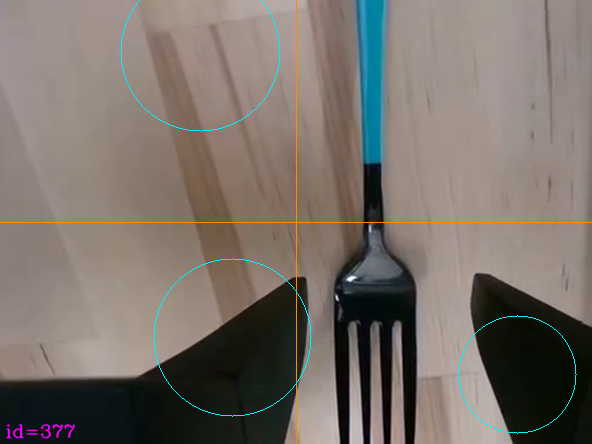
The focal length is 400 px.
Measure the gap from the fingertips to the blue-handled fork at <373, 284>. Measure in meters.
The blue-handled fork at <373, 284> is located 0.011 m from the end effector's fingertips.
